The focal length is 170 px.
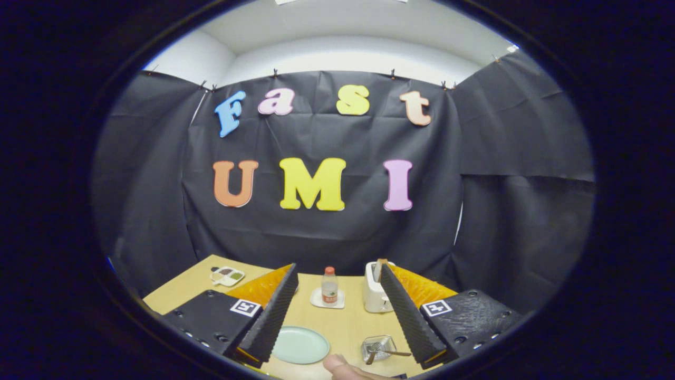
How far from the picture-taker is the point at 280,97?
34.02 inches

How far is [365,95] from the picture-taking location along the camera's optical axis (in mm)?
870

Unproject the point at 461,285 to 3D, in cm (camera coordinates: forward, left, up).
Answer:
(63.2, -67.3, -59.7)

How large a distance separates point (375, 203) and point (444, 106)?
0.889m

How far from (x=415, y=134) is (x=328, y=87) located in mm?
631

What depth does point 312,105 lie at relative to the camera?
86.6 centimetres

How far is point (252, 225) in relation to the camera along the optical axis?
858 mm

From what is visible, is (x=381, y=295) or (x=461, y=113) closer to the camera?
(x=381, y=295)

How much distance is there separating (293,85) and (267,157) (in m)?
0.591

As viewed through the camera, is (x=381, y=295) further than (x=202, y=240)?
No

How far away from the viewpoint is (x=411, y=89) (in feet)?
2.826

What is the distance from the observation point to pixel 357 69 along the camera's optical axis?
2.871ft

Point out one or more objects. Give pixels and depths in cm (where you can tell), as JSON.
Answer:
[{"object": "round pale green plate", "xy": [300, 344]}, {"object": "pale wooden table", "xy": [348, 322]}, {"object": "white square coaster", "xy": [317, 301], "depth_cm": 54.1}, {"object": "white toaster", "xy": [375, 290], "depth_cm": 45.3}, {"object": "small wire cutlery holder", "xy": [378, 348]}]

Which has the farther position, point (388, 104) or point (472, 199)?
point (388, 104)

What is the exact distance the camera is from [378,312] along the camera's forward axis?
447 millimetres

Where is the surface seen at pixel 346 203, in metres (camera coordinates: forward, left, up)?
(0.873, -0.022, -0.060)

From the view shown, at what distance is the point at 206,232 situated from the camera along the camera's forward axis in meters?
0.839

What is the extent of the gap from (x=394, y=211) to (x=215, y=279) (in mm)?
1003
